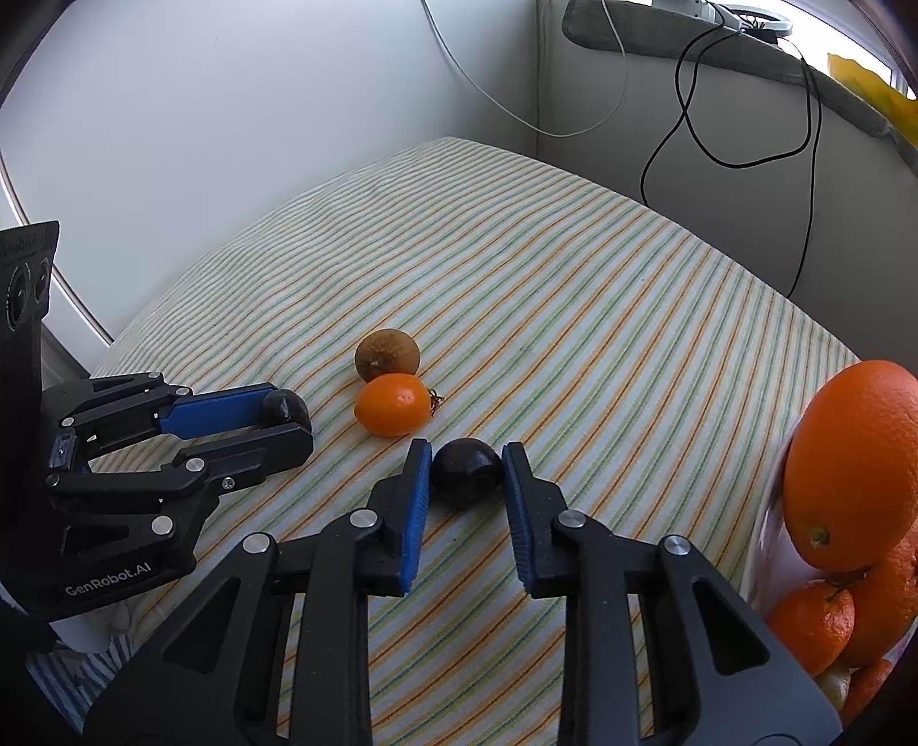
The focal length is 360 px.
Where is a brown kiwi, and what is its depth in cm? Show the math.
Pixel: (390, 350)
Opposite edges: (354, 359), (418, 348)
Size in pixels = √((418 - 354)² + (359 - 348)²) = 65 px
Physical size ≈ 2.7 cm
Depth = focal length · physical size / size in pixels = 360 · 2.7 / 65 = 15.0 cm
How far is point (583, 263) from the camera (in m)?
0.185
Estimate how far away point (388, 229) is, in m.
0.224
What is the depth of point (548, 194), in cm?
23.7
